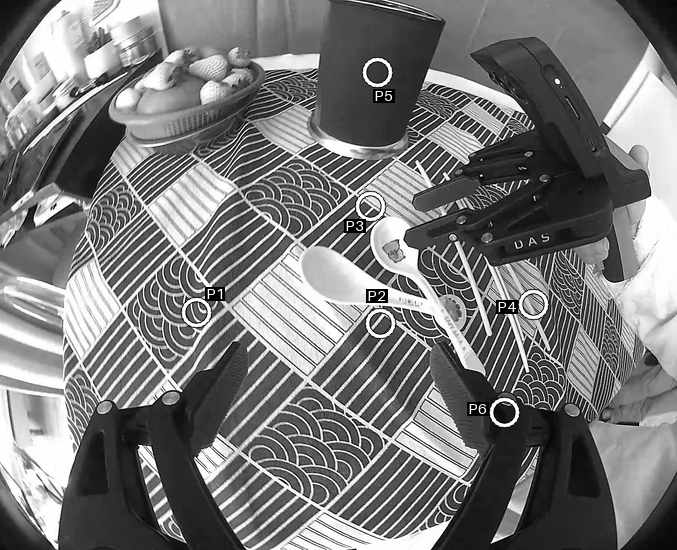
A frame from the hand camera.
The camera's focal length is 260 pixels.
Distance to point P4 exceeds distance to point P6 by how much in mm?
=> About 148 mm.
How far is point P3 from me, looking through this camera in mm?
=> About 225 mm.
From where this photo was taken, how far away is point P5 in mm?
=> About 163 mm.
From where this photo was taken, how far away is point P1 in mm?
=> About 171 mm.
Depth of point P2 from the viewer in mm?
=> About 187 mm.
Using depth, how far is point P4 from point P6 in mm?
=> About 209 mm.
